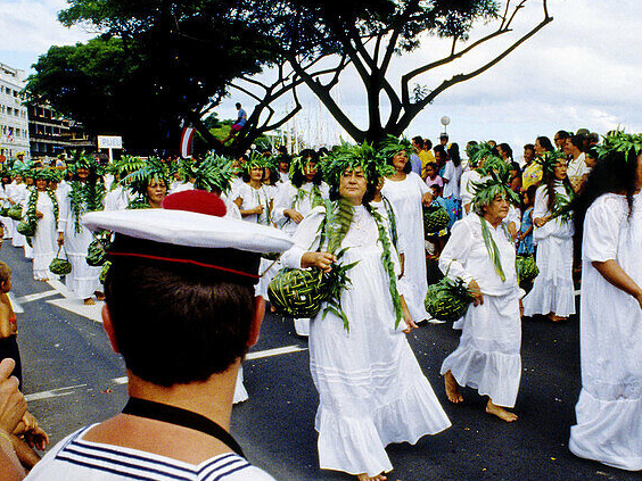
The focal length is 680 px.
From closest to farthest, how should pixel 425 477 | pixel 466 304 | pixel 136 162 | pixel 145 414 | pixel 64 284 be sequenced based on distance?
1. pixel 145 414
2. pixel 425 477
3. pixel 466 304
4. pixel 136 162
5. pixel 64 284

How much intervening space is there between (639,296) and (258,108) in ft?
90.4

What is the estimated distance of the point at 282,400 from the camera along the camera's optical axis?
21.9 ft

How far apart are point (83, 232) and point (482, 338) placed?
866 cm

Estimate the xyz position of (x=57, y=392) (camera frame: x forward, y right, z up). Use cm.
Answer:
(727, -265, -157)

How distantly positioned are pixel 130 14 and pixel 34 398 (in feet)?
82.0

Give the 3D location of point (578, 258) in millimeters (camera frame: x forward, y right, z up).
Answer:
(9794, 3873, -274)

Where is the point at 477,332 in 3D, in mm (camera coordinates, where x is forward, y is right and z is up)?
(6096, 1447, -850)

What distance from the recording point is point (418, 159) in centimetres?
1379

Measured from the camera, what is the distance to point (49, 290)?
543 inches

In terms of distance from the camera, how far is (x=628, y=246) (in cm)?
494

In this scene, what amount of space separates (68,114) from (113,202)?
3947 cm

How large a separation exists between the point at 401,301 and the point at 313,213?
3.27 feet

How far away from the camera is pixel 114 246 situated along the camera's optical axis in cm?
138

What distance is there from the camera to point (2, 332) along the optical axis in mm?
5105

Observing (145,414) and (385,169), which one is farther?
(385,169)

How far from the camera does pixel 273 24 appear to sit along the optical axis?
23.0 meters

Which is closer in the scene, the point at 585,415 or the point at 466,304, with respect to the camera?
the point at 585,415

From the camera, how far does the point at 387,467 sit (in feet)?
15.7

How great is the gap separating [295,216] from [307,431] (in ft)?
14.0

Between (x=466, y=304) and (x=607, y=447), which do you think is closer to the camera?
(x=607, y=447)

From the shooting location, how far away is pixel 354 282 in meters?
5.07

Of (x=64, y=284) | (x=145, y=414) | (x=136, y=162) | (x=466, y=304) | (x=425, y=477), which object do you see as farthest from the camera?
(x=64, y=284)
